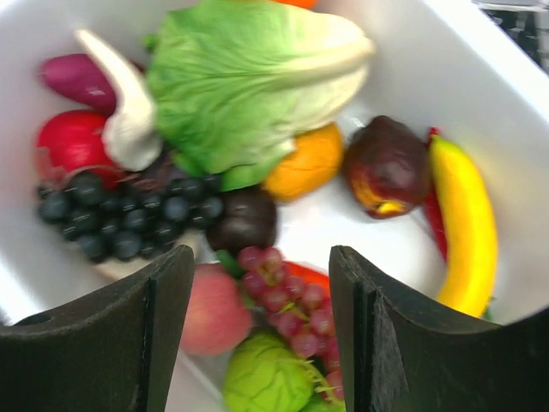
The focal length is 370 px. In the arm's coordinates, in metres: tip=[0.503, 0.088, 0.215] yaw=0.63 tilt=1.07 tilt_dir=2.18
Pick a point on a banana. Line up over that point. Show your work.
Banana: at (468, 218)
Spot straight below the gripper: (258, 266)
Gap right in the image ≈ 0.166 m
Gap up in the image ≈ 0.036 m
Image right, in the arm's axes = (cos(yaw), sin(yaw)) = (cos(0.63), sin(0.63)) = (0.808, 0.589)
Image up, in the arm's axes = (-sin(yaw), cos(yaw)) = (-0.589, 0.808)
Move = gap right × image right + gap up × image up = 0.166 × (0.808, 0.589) + 0.036 × (-0.589, 0.808) = (0.113, 0.127) m
Goal = tip + move = (0.503, 0.088) + (0.113, 0.127) = (0.616, 0.215) m
Distance to move = √(0.113² + 0.127²) = 0.170 m
Lined up already (within 0.02 m)? 0.170 ≥ 0.02, so no
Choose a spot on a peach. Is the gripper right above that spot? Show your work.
Peach: at (218, 319)
Spot straight below the gripper: (258, 266)
Gap right in the image ≈ -0.028 m
Gap up in the image ≈ -0.037 m
Image right, in the arm's axes = (cos(yaw), sin(yaw)) = (cos(0.63), sin(0.63)) = (0.808, 0.589)
Image up, in the arm's axes = (-sin(yaw), cos(yaw)) = (-0.589, 0.808)
Move = gap right × image right + gap up × image up = -0.028 × (0.808, 0.589) + (-0.037) × (-0.589, 0.808) = (-0.001, -0.046) m
Goal = tip + move = (0.503, 0.088) + (-0.001, -0.046) = (0.502, 0.042) m
Distance to move = √((-0.001)² + (-0.046)²) = 0.046 m
Lined up (within 0.02 m)? 0.046 ≥ 0.02, so no
